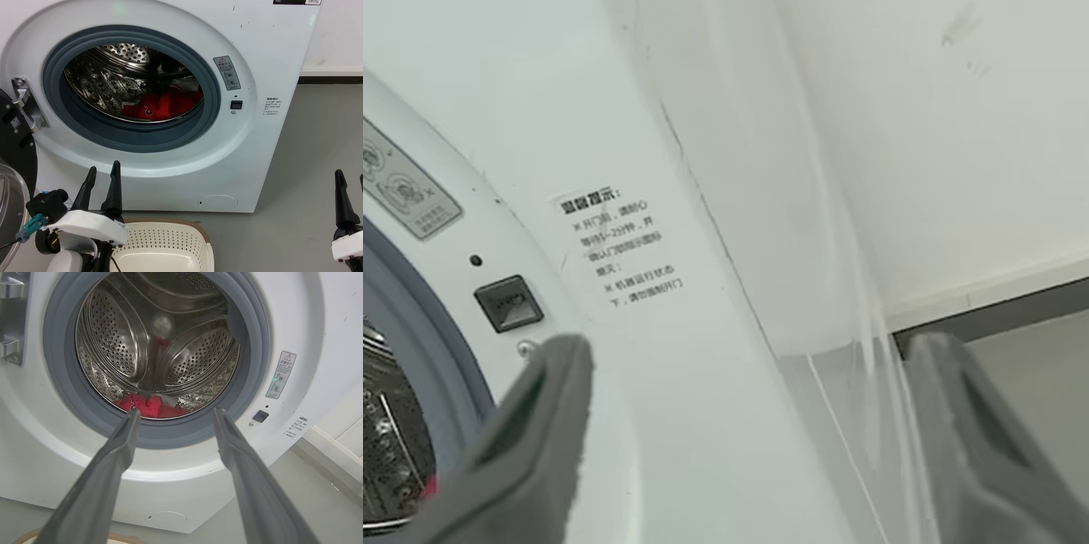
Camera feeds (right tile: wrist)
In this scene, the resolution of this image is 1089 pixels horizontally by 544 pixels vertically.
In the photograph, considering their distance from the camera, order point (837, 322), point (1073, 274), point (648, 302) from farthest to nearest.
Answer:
point (1073, 274)
point (837, 322)
point (648, 302)

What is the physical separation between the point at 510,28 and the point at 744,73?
0.223 m

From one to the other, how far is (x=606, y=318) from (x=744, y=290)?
55mm

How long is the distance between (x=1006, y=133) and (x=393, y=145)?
709 mm

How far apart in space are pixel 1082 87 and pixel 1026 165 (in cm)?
9.5

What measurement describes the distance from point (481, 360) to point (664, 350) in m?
0.092

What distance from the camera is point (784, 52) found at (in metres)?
0.713

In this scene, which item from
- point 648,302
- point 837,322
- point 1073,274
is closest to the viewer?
point 648,302

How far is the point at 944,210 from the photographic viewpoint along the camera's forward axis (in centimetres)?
92.2

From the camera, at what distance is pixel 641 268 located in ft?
0.993

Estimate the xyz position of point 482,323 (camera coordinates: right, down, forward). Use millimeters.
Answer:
(-104, 22, 346)

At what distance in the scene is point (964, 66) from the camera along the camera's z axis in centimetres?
84.1

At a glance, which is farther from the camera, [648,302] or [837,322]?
[837,322]

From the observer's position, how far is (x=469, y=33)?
26.6 centimetres

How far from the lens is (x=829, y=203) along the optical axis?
2.272 ft

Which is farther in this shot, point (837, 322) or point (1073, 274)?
point (1073, 274)

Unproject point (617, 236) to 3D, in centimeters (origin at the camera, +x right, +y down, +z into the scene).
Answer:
(-3.9, -1.3, 29.7)

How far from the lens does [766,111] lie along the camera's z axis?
1.649 feet

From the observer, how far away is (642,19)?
28.5 centimetres

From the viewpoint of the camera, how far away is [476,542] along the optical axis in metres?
0.077

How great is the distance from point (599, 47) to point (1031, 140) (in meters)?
0.712

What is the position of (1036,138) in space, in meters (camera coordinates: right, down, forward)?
(0.331, -0.144, 0.868)
